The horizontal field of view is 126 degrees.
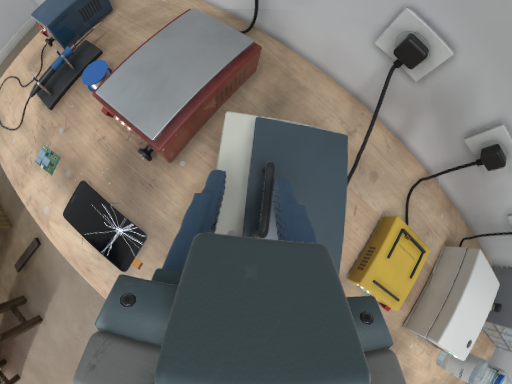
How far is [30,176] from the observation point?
0.282 metres

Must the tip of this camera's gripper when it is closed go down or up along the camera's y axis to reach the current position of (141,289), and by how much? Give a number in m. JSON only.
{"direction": "down", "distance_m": 0.033}

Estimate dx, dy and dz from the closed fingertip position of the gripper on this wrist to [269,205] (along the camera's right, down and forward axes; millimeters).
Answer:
(16, 17, 23)

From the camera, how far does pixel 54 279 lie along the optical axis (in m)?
0.923

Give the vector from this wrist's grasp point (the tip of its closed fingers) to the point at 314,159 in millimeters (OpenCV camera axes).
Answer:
(64, -28, 64)

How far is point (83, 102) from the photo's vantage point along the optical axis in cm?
31.3

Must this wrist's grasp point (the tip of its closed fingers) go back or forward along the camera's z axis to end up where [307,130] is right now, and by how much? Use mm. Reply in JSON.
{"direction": "forward", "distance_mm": 67}

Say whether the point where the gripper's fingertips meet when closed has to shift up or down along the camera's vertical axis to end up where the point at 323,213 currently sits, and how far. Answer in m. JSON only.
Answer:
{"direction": "down", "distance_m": 0.027}

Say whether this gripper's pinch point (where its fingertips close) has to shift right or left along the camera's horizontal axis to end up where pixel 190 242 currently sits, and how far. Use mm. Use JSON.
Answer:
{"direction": "left", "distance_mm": 22}

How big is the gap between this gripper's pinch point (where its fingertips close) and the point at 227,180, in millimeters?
60

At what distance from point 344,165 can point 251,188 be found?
10.3 centimetres

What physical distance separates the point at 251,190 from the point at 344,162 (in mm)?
105

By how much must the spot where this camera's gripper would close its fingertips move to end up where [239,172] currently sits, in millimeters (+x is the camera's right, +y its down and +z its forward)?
(-12, -13, 57)

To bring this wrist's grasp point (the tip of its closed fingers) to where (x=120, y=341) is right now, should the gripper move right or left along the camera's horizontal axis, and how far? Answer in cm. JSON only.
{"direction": "left", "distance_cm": 2.7}

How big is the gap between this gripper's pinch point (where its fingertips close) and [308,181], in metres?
0.083

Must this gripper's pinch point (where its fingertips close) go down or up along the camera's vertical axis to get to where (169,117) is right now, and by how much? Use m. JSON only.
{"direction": "up", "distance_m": 0.083}

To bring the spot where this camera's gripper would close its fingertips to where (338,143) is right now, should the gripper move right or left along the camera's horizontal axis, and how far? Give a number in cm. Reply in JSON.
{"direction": "right", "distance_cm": 9.4}

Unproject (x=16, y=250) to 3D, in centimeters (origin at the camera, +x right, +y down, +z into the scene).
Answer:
(-152.1, 37.1, 88.7)

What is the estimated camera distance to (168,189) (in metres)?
0.320

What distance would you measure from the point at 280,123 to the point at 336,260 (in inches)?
5.98
